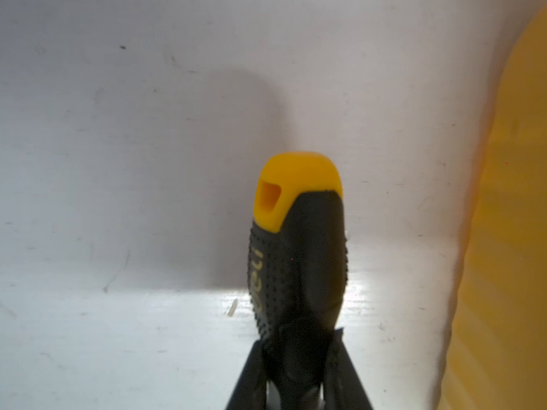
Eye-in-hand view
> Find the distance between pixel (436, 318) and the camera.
approximately 12.2 cm
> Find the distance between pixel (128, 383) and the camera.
approximately 12.4 cm
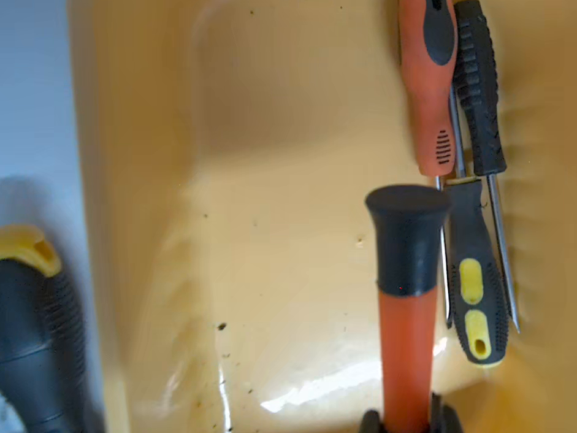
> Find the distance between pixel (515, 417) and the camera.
approximately 18.1 cm
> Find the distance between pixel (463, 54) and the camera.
approximately 16.0 cm
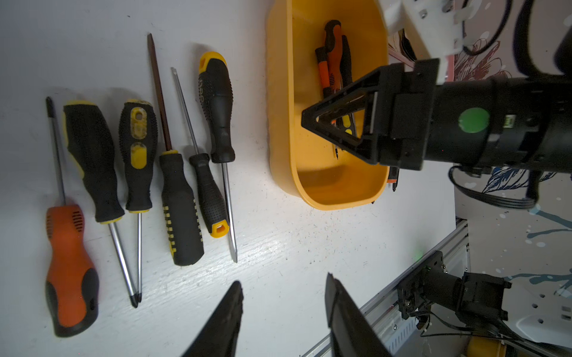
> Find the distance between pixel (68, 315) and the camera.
approximately 13.2 cm
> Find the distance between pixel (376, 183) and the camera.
approximately 26.2 cm
